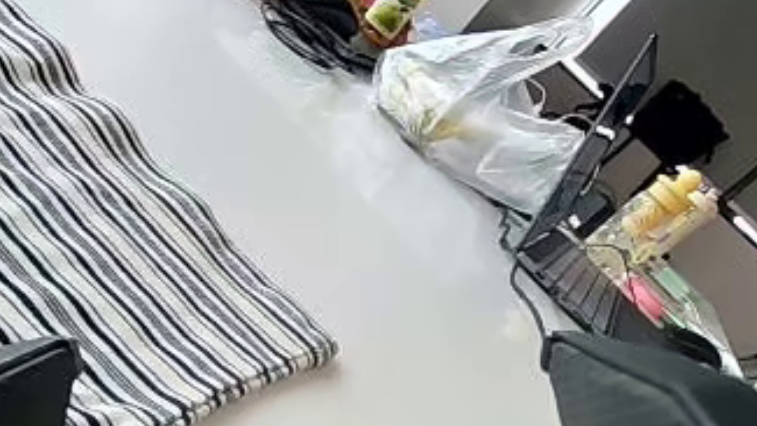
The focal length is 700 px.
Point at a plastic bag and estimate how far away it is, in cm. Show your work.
Position in the image: (450, 94)
Endpoints: (478, 35), (506, 202)
Apparent span = sqrt((506 - 478)^2 + (202 - 35)^2) = 169 px
Physical span ≈ 18.8 cm
Distance from the camera = focal length * physical span / apparent span = 700 * 18.8 / 169 = 77.9 cm
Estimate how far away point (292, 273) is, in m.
0.365
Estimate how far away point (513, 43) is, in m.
0.761
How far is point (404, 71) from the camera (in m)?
0.821
